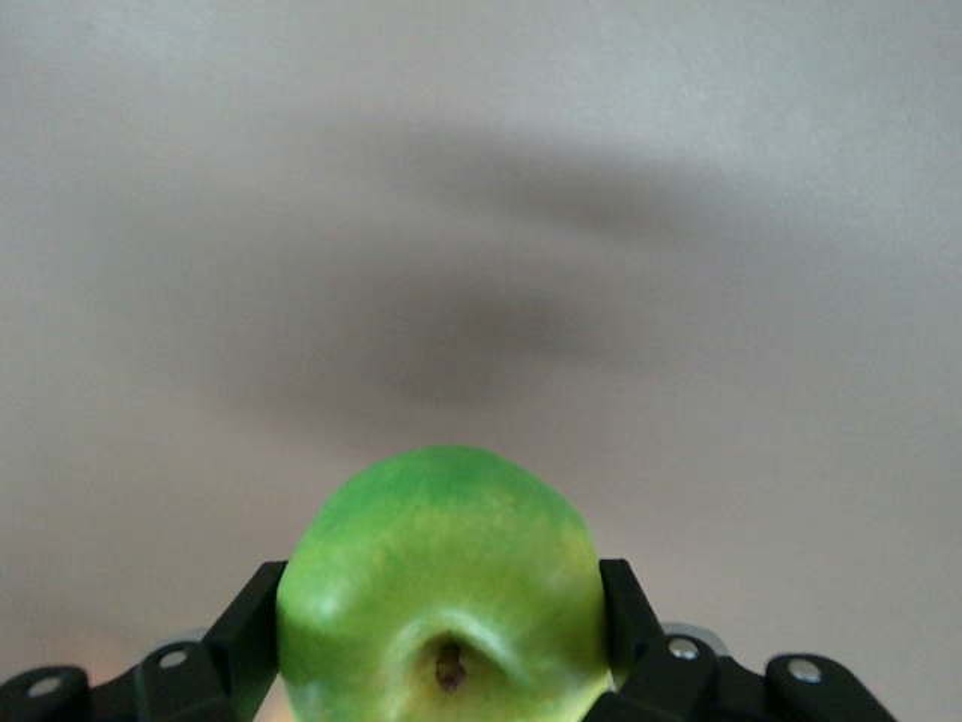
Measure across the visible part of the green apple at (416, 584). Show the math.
Actual size ≈ 7.3 cm
Edge pixels: (280, 584), (600, 584)
Size in the image = 600 - 280 = 320 px
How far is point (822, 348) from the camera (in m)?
0.347
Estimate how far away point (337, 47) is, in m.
0.353
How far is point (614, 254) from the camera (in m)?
0.358
